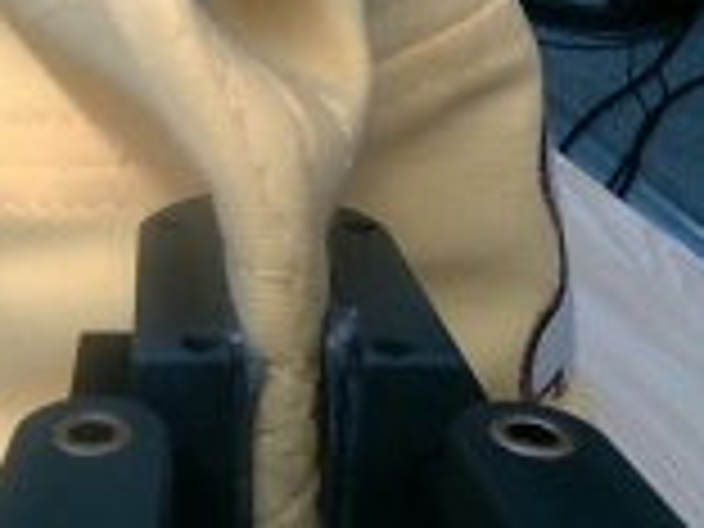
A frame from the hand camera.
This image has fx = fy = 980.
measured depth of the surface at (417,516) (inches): 3.3
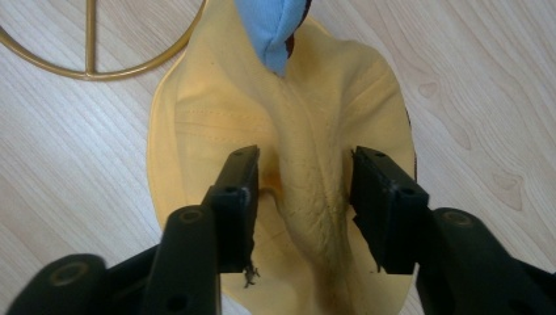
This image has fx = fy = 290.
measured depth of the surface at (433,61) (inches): 8.6
